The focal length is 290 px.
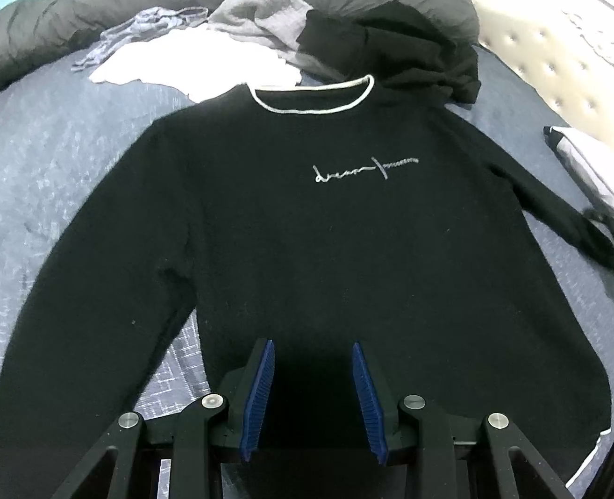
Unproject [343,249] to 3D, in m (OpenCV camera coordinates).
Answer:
(0.030, 0.000, 0.235)

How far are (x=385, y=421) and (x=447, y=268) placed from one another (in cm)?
21.0

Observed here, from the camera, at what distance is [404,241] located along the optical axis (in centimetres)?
25.0

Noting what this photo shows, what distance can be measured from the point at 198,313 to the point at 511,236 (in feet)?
1.117

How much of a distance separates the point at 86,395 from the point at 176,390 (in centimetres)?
6.7

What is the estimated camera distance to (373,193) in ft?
0.895

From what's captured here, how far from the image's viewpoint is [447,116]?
0.381m

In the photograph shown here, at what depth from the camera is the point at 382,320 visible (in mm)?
210

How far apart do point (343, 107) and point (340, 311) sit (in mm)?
273

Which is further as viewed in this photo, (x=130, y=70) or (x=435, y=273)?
(x=130, y=70)

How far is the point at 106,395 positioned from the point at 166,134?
243 mm

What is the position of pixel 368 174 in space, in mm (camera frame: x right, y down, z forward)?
(63, -78, 286)

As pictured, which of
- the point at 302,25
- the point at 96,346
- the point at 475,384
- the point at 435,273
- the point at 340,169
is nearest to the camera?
the point at 96,346

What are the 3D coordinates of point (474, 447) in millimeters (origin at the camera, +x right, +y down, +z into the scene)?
(47, 55, 56)

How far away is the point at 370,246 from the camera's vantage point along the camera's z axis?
0.794 feet

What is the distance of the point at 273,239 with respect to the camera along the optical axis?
227 mm

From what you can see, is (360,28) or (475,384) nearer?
(475,384)

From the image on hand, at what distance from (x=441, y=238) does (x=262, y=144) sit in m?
0.202

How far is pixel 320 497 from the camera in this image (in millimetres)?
138

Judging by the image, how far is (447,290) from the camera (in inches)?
9.18

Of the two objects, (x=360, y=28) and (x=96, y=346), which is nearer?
(x=96, y=346)

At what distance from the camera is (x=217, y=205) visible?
23.1cm

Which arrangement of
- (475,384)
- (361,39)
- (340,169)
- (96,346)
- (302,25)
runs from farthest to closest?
(302,25)
(361,39)
(340,169)
(475,384)
(96,346)
